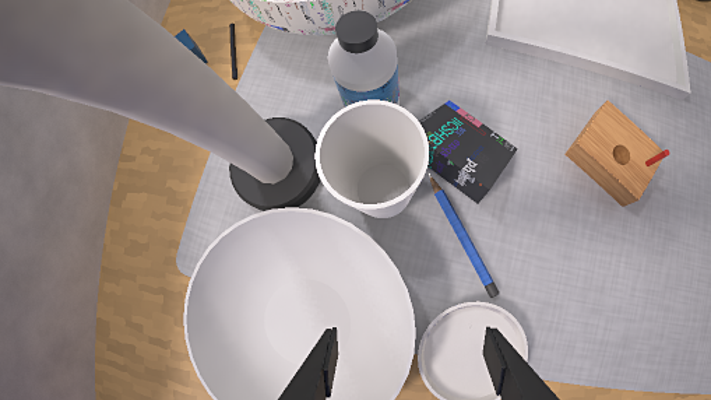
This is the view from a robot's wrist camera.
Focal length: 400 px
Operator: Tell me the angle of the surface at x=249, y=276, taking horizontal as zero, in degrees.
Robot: 39°
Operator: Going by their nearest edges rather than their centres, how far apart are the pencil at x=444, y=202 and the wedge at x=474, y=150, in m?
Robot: 0.005 m
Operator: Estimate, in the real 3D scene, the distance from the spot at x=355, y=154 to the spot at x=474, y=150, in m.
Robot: 0.100 m
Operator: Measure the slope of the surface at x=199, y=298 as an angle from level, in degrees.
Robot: 65°
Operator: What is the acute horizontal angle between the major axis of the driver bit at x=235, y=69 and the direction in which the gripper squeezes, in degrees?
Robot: 75°
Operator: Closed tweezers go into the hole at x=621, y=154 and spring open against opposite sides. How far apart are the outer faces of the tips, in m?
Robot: 0.020 m
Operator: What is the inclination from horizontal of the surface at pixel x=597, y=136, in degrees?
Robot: 0°
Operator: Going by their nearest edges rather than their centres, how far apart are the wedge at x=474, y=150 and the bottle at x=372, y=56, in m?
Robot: 0.033 m
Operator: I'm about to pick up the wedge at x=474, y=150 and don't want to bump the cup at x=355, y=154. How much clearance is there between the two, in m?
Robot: 0.010 m
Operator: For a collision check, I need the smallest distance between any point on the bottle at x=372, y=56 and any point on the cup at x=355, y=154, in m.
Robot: 0.029 m
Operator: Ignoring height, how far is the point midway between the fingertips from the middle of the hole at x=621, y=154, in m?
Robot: 0.237 m
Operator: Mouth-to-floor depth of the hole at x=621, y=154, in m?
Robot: 0.018 m
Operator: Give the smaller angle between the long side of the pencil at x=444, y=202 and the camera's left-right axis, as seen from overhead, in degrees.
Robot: 64°
